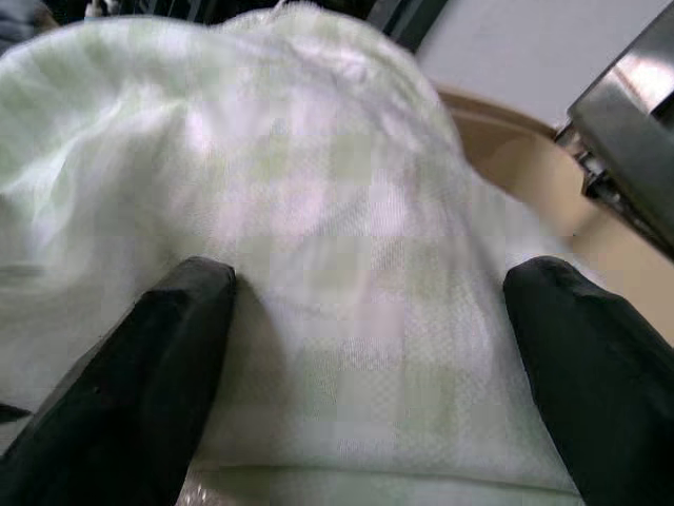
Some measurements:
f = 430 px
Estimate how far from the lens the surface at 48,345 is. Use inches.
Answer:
3.1 inches or so.
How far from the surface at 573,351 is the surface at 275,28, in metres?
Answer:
Close to 0.171 metres.
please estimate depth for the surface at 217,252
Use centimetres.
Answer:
Depth: 10.3 centimetres.
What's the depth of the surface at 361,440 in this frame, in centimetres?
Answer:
Roughly 7.8 centimetres from the viewpoint.
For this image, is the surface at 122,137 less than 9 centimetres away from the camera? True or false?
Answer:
False.
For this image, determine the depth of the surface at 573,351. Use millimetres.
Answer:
Looks like 74 millimetres.
